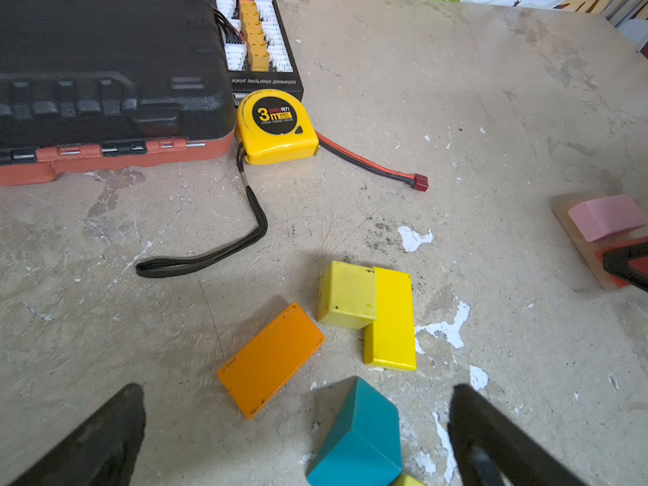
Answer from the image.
### left or right for the teal wedge
Right.

### Check whether the end effector's approach axis comes within 2cm of the tape measure.
No.

### What distance is the orange brick located at x=270, y=358 from the robot's fingertips?
Approximately 8.1cm.

### Before grasping the black case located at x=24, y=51, what lateral and vertical alignment move is needed?
Left 15.3cm, up 9.3cm.

### Left or right: where is the yellow brick located at x=390, y=318 relative to the jaws?
Right.

